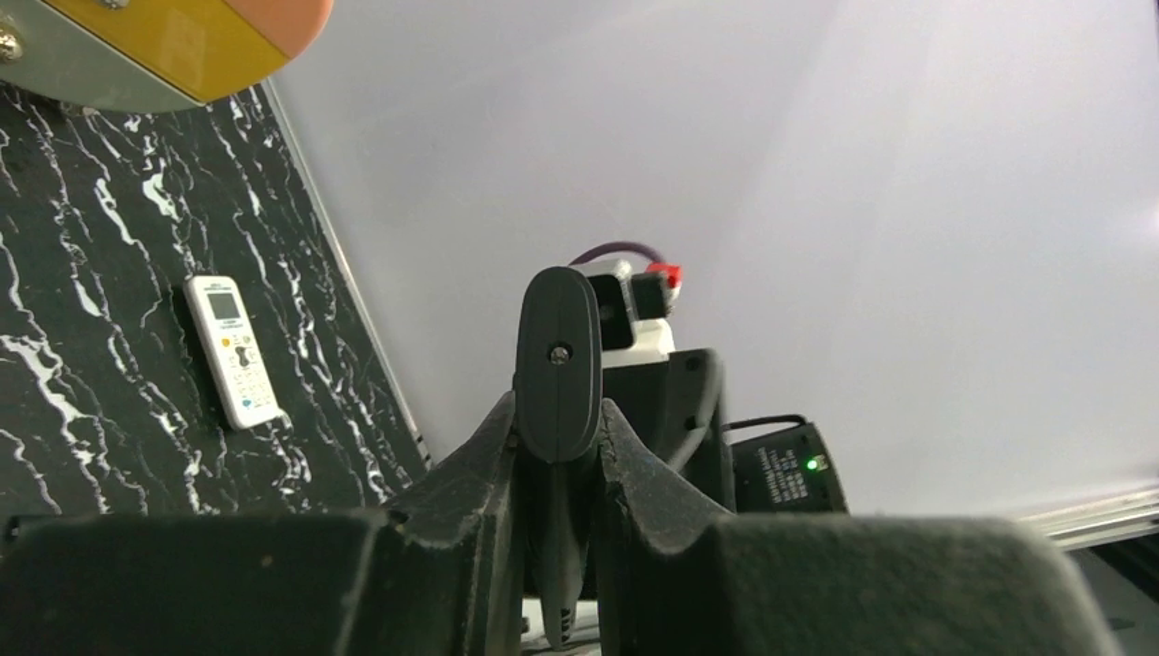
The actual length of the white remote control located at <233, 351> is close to 5 inches.
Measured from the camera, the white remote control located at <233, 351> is 19 inches away.
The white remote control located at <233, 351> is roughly 2 inches across.
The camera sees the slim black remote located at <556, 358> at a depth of 4 inches.
